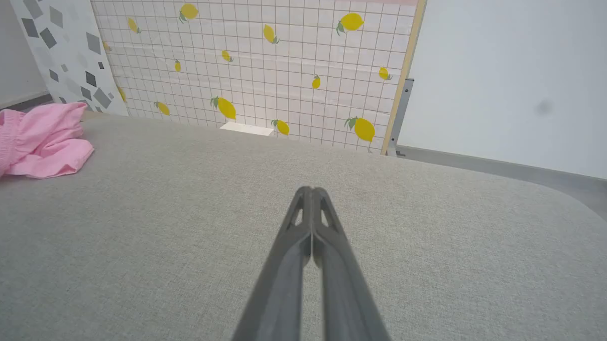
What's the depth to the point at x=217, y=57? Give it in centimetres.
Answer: Roughly 96.8 centimetres
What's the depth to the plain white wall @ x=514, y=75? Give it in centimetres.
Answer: Roughly 90.1 centimetres
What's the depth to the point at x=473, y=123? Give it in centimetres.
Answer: Roughly 102.7 centimetres
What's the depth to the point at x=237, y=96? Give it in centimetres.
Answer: Roughly 103.6 centimetres
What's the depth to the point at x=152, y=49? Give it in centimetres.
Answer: Roughly 102.1 centimetres
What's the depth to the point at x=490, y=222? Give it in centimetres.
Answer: Roughly 32.8 centimetres
